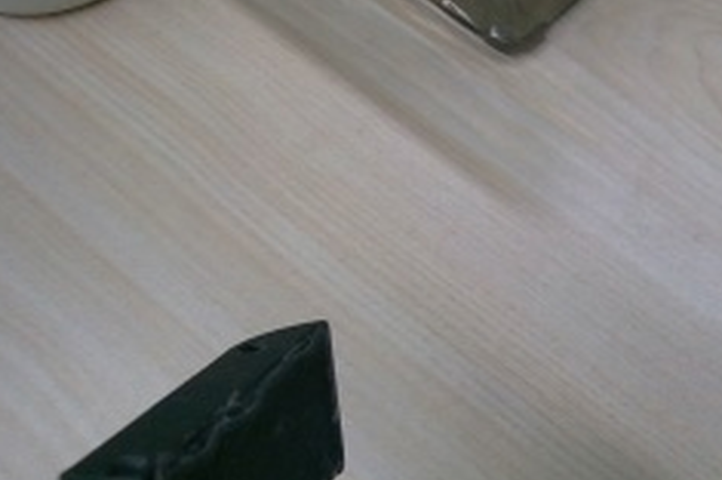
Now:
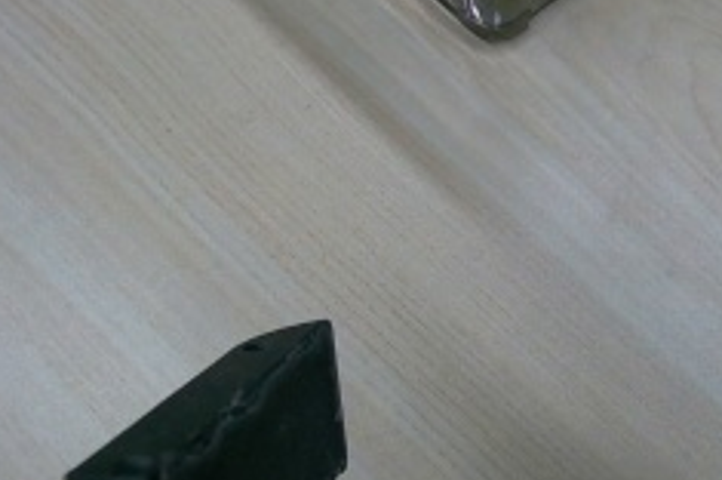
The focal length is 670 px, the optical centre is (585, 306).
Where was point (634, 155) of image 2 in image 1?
[652, 137]
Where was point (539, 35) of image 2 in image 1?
[554, 43]
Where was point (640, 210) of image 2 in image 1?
[663, 184]
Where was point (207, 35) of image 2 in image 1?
[269, 81]
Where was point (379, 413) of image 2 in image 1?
[445, 386]
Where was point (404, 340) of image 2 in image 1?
[461, 320]
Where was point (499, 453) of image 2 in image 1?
[556, 412]
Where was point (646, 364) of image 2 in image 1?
[683, 320]
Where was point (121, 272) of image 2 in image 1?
[214, 286]
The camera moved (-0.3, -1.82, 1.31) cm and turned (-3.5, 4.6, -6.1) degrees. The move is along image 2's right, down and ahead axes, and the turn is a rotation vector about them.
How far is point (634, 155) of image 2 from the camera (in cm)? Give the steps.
Same point in image 1: (652, 137)
Lens distortion: small
Without the rotation = (652, 137) rotated by (3.5, -4.6, 6.1) degrees = (619, 99)
Disparity in y = 99 - 155 = -56 px
Pixels from centre = 99 - 306 = -207 px
Depth = (focal length * move down - pixels from centre * move ahead) / disparity = (670 * (-1.82) - (-207) * 1.31) / (-56) = (-1219.4 - (-271.17)) / (-56) = -948.23 / (-56) = 16.9 cm
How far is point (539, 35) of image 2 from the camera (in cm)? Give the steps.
Same point in image 1: (554, 43)
Lens distortion: small
Without the rotation = (554, 43) rotated by (3.5, -4.6, 6.1) degrees = (530, -12)
Disparity in y = -12 - 35 = -47 px
Pixels from centre = -12 - 306 = -318 px
Depth = (focal length * move down - pixels from centre * move ahead) / disparity = (670 * (-1.82) - (-318) * 1.31) / (-47) = (-1219.4 - (-416.58)) / (-47) = -802.82 / (-47) = 17.1 cm
